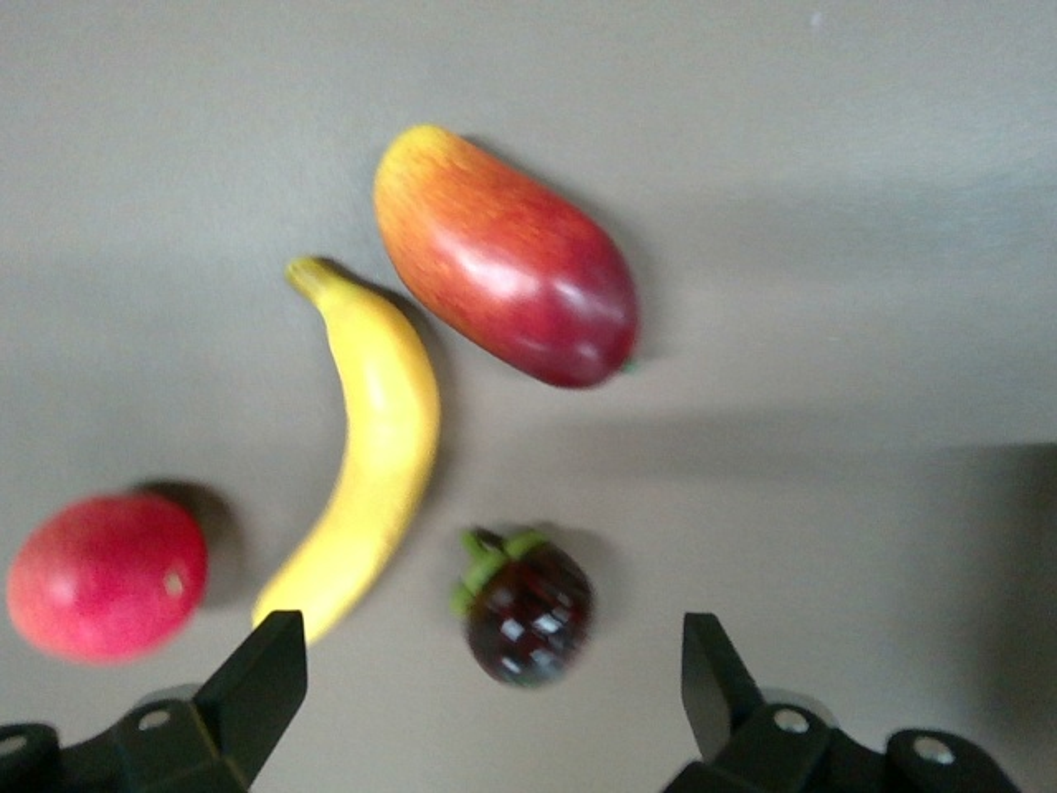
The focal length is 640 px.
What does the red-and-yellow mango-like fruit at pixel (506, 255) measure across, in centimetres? Close to 6.3 centimetres.
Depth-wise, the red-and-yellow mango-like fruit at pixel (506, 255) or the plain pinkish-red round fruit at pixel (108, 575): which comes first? The closer one is the red-and-yellow mango-like fruit.
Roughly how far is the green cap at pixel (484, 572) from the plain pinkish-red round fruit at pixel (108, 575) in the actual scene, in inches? That's roughly 6.3 inches.
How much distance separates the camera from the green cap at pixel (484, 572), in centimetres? Estimated at 28.3 centimetres.
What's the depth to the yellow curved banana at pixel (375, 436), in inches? Maybe 10.6 inches.
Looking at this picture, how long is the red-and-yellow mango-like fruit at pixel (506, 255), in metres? About 0.115 metres.
